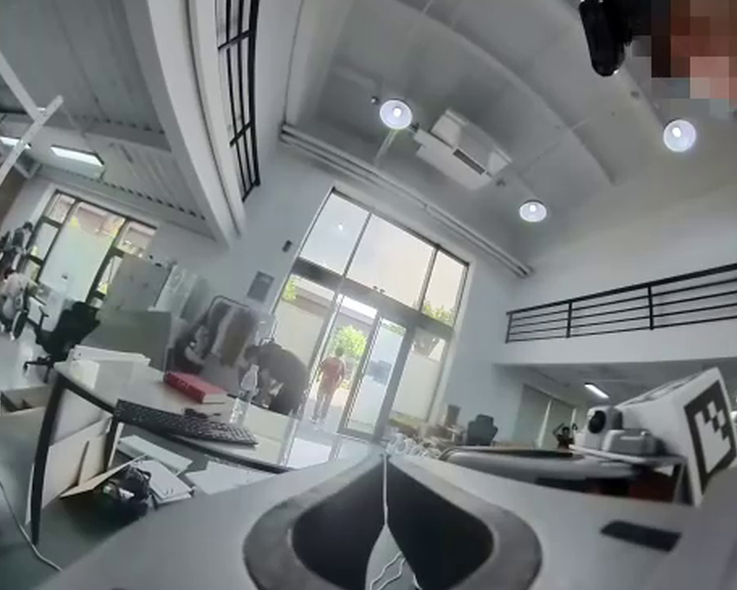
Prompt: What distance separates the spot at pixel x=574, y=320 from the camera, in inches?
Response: 144.4 in

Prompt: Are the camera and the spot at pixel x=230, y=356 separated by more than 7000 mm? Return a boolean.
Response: false

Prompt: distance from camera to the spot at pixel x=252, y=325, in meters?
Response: 3.272 m

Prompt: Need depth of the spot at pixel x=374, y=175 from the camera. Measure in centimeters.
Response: 463.8 cm

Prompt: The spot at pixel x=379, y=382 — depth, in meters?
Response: 4.237 m

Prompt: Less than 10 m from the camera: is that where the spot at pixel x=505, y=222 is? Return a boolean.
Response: true

